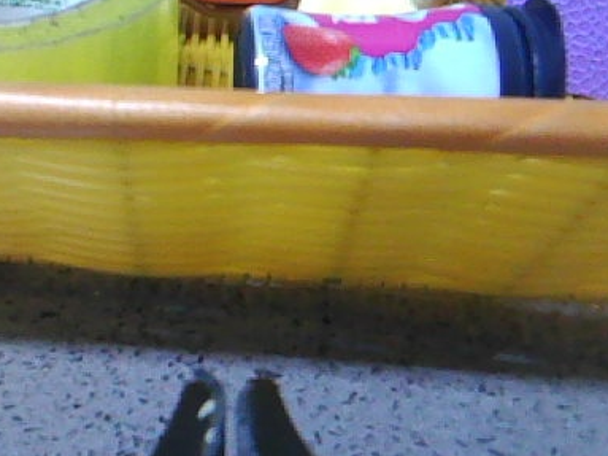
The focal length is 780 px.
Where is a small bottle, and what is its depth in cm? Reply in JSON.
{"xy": [459, 50], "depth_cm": 19.0}
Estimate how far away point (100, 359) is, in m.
0.176
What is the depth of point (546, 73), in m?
0.187
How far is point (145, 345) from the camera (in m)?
0.179
